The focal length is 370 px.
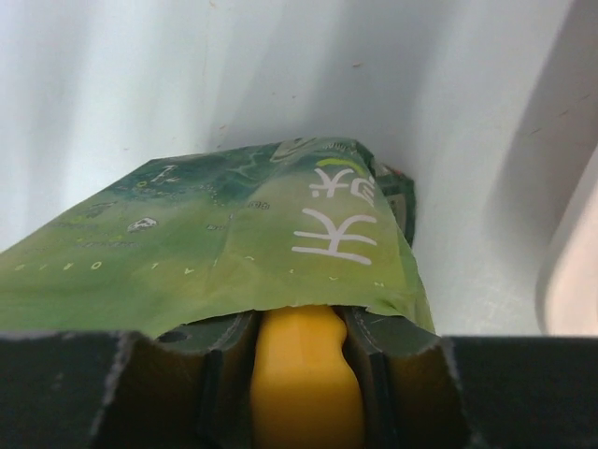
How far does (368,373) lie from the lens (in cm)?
6.1

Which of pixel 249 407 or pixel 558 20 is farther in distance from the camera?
pixel 558 20

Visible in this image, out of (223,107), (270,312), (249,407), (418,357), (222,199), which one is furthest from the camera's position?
(223,107)

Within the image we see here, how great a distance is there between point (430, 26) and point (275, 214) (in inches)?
8.77

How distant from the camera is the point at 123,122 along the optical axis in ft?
1.32

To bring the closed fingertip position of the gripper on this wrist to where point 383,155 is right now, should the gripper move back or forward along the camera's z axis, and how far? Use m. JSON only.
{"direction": "forward", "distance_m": 0.149}

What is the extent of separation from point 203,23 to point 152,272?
29.7 cm

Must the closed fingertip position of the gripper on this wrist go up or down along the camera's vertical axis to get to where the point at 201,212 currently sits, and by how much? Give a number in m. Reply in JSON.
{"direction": "up", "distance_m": 0.024}

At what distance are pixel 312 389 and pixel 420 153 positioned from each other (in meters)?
0.25

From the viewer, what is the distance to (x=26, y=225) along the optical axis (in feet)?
1.60

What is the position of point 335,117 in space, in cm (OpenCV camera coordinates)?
(2.8, -9.3, 31.0)

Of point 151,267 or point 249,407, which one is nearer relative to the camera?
point 249,407

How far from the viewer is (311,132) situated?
1.049ft

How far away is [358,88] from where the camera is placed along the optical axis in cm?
30.0

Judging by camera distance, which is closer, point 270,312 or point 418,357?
point 418,357

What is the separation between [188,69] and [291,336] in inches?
13.74

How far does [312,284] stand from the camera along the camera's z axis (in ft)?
0.35

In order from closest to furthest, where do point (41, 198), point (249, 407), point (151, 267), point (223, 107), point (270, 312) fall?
point (249, 407) < point (270, 312) < point (151, 267) < point (223, 107) < point (41, 198)

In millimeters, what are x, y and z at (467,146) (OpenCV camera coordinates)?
(124, -61, 273)

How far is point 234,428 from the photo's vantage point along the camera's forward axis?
72mm

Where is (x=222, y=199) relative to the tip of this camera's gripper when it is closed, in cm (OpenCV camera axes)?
(-4.2, -3.2, 4.8)

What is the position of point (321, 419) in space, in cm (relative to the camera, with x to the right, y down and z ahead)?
(0.4, 3.8, 7.1)

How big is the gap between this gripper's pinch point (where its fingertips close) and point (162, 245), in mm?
63

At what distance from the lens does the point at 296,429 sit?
71 mm

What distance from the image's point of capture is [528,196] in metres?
0.26

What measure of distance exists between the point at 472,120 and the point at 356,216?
0.18 m

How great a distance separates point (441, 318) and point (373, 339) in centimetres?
24.8
